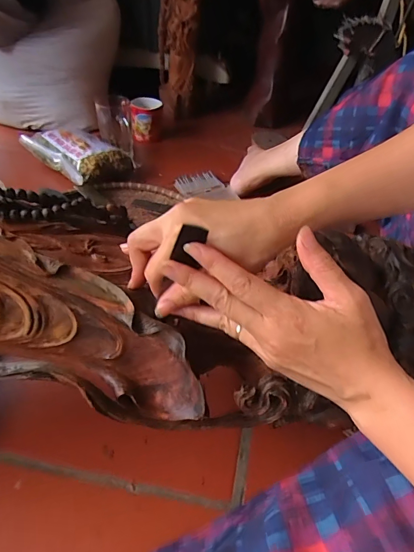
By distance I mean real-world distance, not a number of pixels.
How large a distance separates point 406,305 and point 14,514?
0.42m

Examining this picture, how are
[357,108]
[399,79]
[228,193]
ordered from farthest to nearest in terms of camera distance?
[228,193]
[357,108]
[399,79]

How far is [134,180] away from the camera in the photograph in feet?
2.72

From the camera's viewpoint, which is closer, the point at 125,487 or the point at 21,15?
the point at 125,487

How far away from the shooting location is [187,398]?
0.33 meters

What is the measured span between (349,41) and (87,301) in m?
0.68

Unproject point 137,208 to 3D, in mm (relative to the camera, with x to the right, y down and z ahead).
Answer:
(-136, -136, 770)

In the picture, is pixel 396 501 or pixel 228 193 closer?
pixel 396 501

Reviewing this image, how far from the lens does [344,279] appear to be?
259 mm

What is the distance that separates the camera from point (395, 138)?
1.035 ft

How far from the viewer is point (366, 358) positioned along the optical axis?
0.26 metres

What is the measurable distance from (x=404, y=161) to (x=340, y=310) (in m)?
0.13

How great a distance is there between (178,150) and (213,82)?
29.4cm

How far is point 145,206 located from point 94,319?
1.617ft

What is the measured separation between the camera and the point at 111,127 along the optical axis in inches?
36.12

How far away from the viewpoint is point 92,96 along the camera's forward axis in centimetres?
105.6

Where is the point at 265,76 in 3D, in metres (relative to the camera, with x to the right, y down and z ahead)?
(0.158, -0.540, 1.017)

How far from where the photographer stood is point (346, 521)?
0.25m

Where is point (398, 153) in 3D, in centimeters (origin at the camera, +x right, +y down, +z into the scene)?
(15.2, -9.8, 29.5)

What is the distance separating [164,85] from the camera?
3.462ft

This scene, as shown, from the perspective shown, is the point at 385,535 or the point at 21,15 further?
the point at 21,15

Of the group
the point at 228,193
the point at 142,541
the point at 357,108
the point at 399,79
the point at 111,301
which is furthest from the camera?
the point at 228,193

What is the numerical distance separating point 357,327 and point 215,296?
98 mm
